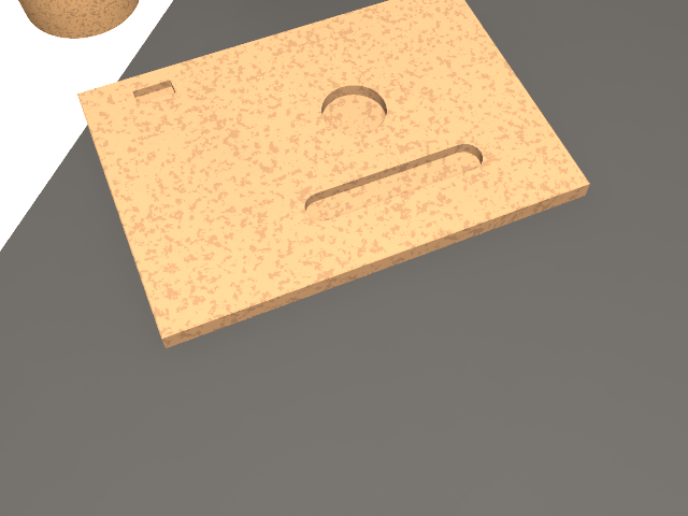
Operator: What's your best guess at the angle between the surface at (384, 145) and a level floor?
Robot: roughly 0 deg
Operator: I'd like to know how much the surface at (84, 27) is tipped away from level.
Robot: roughly 85 deg
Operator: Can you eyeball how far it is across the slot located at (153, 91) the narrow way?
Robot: roughly 0.007 m
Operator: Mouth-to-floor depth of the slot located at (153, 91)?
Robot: roughly 0.004 m
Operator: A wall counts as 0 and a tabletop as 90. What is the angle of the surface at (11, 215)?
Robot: roughly 90 deg
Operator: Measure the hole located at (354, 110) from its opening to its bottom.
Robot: roughly 0.006 m
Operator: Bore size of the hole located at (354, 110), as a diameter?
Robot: roughly 0.027 m
